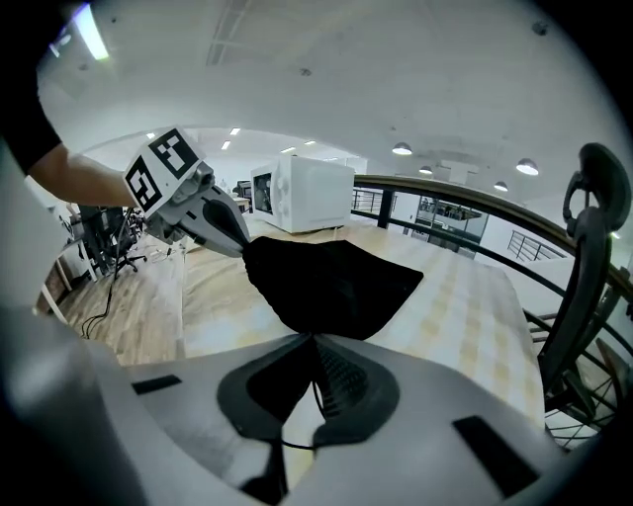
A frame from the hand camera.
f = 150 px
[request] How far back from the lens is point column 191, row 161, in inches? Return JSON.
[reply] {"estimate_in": 5.1}
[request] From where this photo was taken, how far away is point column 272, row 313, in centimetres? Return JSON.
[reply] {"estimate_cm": 19.9}
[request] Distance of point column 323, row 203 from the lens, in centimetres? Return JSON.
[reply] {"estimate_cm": 51.2}
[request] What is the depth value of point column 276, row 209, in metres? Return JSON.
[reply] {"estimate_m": 0.488}
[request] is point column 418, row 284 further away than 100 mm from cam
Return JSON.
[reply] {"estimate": true}
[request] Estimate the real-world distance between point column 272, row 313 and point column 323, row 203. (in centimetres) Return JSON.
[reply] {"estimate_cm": 42.8}
